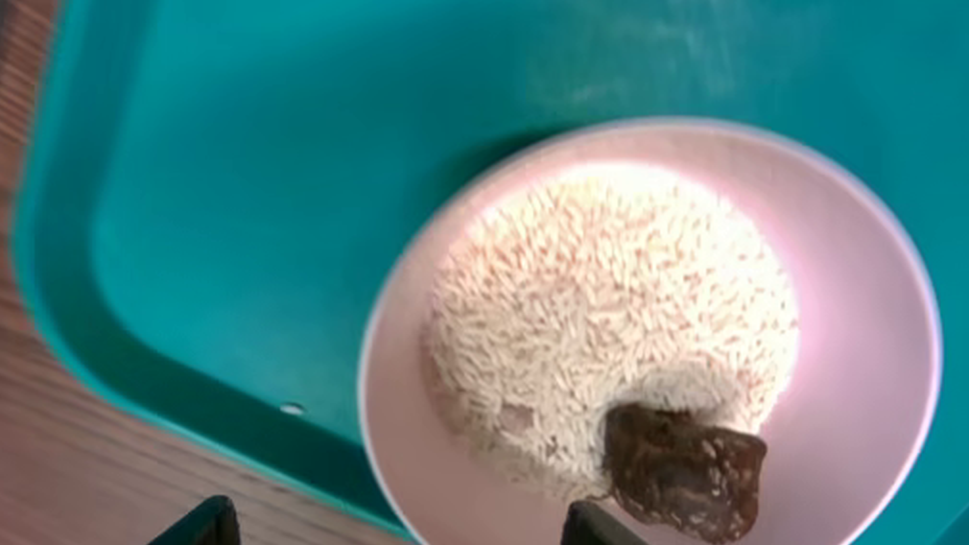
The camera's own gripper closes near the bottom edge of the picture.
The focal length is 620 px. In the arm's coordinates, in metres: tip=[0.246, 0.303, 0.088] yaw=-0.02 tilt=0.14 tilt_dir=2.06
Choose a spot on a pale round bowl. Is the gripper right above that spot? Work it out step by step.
Pale round bowl: at (845, 432)
Where the gripper would land: (417, 348)
Offset right in the picture ≈ 0.111 m
Offset up in the picture ≈ -0.017 m
Picture right, in the arm's axes = (cos(yaw), sin(yaw)) = (cos(-0.02), sin(-0.02)) = (1.000, -0.020)
Picture up, in the arm's axes = (-sin(yaw), cos(yaw)) = (0.020, 1.000)
Move = offset right * picture right + offset up * picture up = 0.111 * (1.000, -0.020) + (-0.017) * (0.020, 1.000) = (0.111, -0.019) m
Target = tip + move = (0.246, 0.303) + (0.111, -0.019) = (0.357, 0.284) m
Distance to move = sqrt(0.111^2 + (-0.019)^2) = 0.113 m
Lined up (within 0.02 m)? 0.113 >= 0.02, so no
